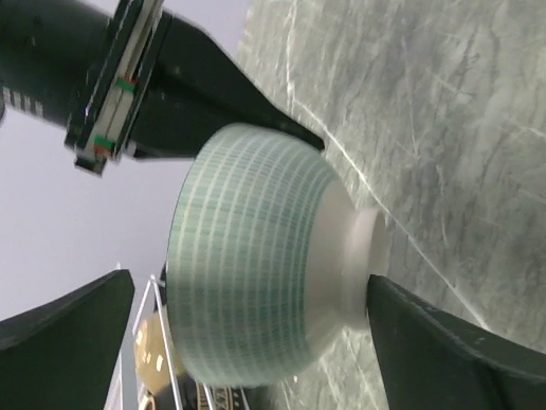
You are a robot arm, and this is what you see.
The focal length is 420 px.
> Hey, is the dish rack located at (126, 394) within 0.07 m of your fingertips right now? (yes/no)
no
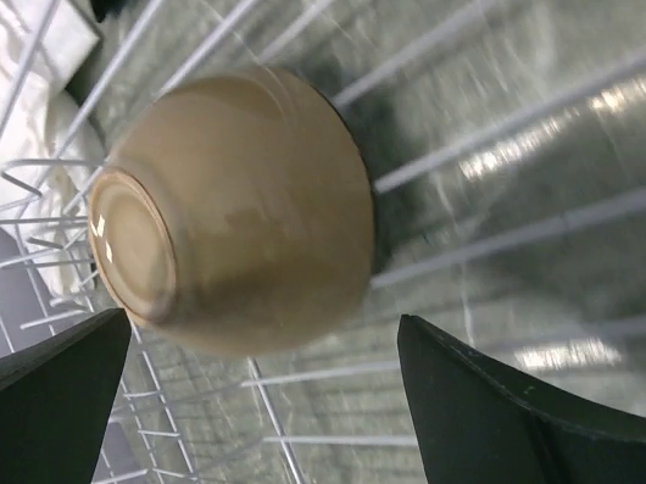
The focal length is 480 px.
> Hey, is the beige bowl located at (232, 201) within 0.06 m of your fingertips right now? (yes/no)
yes
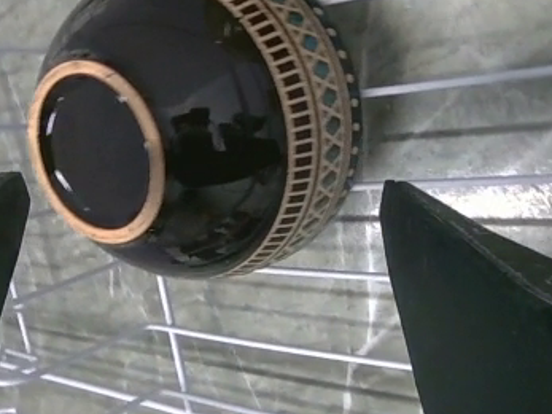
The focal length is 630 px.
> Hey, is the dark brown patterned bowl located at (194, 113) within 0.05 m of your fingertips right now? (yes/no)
yes
